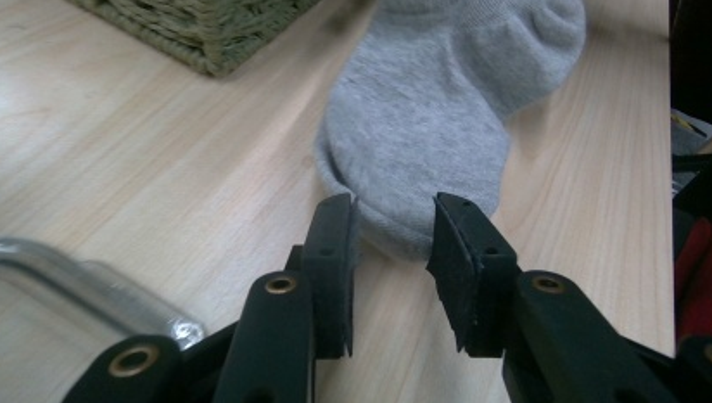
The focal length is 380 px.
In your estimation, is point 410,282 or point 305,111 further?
point 305,111

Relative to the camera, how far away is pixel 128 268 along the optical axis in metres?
0.110

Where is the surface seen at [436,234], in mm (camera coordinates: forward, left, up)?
(93, -20, -8)

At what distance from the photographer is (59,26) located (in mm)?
152

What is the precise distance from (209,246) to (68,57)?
9.9cm

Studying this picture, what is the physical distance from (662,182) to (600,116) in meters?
0.044

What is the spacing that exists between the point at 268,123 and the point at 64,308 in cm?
8.8

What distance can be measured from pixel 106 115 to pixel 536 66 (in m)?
0.165

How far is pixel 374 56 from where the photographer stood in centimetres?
14.5

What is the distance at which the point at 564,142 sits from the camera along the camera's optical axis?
0.592 ft

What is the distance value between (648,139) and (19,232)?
272 millimetres

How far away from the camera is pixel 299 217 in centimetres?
13.1

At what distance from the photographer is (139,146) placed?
5.20 inches

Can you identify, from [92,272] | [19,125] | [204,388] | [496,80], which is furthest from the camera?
[496,80]

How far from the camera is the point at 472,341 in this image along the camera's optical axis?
0.076 meters

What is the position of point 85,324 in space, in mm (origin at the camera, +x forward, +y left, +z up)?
(99, 72, -32)

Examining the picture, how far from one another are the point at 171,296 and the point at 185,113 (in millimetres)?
71

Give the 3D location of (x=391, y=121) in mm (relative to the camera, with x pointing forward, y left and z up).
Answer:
(123, -12, 26)

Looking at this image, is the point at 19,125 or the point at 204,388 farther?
the point at 19,125

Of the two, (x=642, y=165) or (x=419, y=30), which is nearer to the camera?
(x=419, y=30)

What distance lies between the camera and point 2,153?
0.395 feet

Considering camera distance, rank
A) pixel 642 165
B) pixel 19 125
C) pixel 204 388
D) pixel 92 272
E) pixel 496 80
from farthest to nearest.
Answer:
pixel 642 165 > pixel 496 80 > pixel 19 125 > pixel 92 272 > pixel 204 388

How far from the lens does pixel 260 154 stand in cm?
14.1
